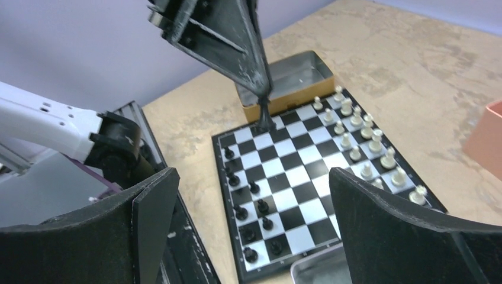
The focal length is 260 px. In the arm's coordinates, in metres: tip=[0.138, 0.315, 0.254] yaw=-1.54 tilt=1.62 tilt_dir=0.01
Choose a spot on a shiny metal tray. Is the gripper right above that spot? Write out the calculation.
Shiny metal tray: at (321, 268)
Going straight down, the gripper lands at: (302, 281)
Offset right in the picture ≈ 0.026 m
Offset up in the picture ≈ 0.012 m
Picture right, in the arm's axes = (cos(yaw), sin(yaw)) = (cos(-1.54), sin(-1.54)) = (0.031, -1.000)
Picture up, in the arm's axes = (-sin(yaw), cos(yaw)) = (1.000, 0.031)
Move = offset right × picture right + offset up × picture up = 0.026 × (0.031, -1.000) + 0.012 × (1.000, 0.031) = (0.013, -0.026) m
Target = tip + move = (0.138, 0.315) + (0.013, -0.026) = (0.151, 0.289) m
Distance to move = √(0.013² + (-0.026)²) = 0.029 m
Lined up (within 0.02 m)? 0.029 ≥ 0.02, so no
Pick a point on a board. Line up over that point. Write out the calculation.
Board: at (285, 158)
Going straight down, the gripper lands at: (302, 281)
Offset right in the picture ≈ -0.004 m
Offset up in the picture ≈ 0.186 m
Picture right, in the arm's axes = (cos(yaw), sin(yaw)) = (cos(-1.54), sin(-1.54)) = (0.031, -1.000)
Picture up, in the arm's axes = (-sin(yaw), cos(yaw)) = (1.000, 0.031)
Move = offset right × picture right + offset up × picture up = -0.004 × (0.031, -1.000) + 0.186 × (1.000, 0.031) = (0.186, 0.010) m
Target = tip + move = (0.138, 0.315) + (0.186, 0.010) = (0.324, 0.325) m
Distance to move = √(0.186² + 0.010²) = 0.186 m
Lined up to begin with (within 0.02 m)? 0.186 ≥ 0.02, so no
